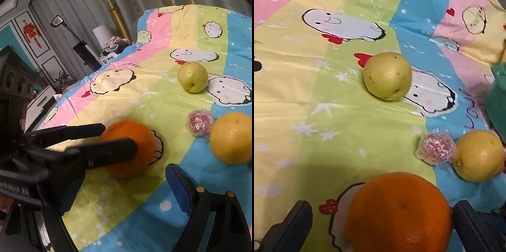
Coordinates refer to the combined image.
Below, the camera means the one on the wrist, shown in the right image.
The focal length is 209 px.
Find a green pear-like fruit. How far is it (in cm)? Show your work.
Pixel: (387, 75)
Endpoints: (363, 76), (412, 76)
Size in pixels = 412 - 363 = 49 px
Real size ≈ 5.3 cm
Depth = focal length × real size / size in pixels = 209 × 5.3 / 49 = 22.6 cm
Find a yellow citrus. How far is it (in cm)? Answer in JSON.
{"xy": [478, 154], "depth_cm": 17.7}
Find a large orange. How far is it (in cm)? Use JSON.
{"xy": [398, 221], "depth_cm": 9.9}
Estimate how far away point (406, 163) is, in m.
0.185
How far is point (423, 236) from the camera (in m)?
0.097
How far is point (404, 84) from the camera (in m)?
0.218
